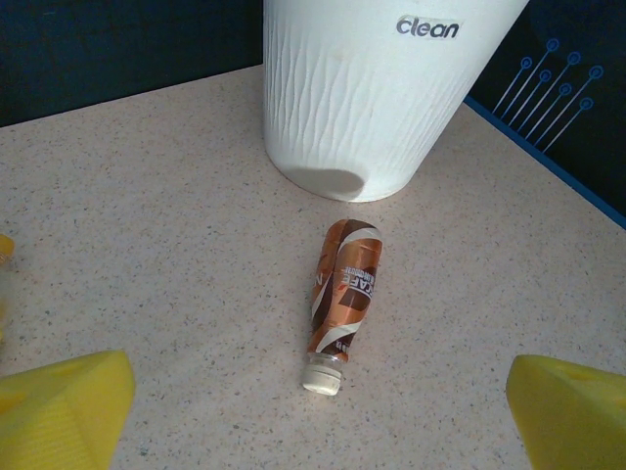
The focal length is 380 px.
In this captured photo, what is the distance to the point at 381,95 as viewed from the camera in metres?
0.34

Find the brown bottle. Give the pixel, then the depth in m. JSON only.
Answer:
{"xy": [344, 289], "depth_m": 0.347}

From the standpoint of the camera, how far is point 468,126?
622 millimetres

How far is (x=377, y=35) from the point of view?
29.4cm

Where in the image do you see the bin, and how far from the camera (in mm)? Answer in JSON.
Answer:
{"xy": [362, 98], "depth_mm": 345}

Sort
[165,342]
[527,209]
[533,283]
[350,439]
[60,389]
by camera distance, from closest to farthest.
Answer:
[60,389] → [350,439] → [165,342] → [533,283] → [527,209]

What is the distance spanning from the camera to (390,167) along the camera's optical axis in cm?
43.1

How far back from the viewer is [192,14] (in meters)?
0.50

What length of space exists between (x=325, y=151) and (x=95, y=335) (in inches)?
11.25

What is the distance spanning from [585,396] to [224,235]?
0.39m

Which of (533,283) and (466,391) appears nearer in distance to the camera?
(466,391)

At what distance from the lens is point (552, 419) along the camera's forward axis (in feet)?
0.25

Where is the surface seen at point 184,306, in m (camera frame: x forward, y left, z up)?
(0.368, 0.125, -0.070)

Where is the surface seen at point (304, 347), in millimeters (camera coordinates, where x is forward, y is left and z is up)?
(365, 8, -108)

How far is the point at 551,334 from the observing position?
0.42 m

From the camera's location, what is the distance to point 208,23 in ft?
1.73

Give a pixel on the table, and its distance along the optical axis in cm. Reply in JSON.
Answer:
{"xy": [147, 245], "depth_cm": 40.0}

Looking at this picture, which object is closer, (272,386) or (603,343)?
(272,386)

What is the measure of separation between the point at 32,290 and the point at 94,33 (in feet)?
1.01

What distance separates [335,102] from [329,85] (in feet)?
0.06
